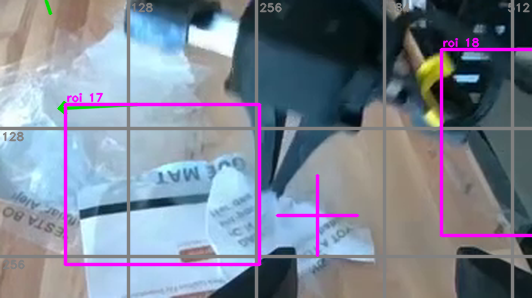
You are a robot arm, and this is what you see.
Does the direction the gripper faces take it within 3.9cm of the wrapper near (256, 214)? no
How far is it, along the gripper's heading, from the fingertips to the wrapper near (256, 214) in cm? The along-axis distance from the fingertips to the wrapper near (256, 214) works out to 20.4cm.
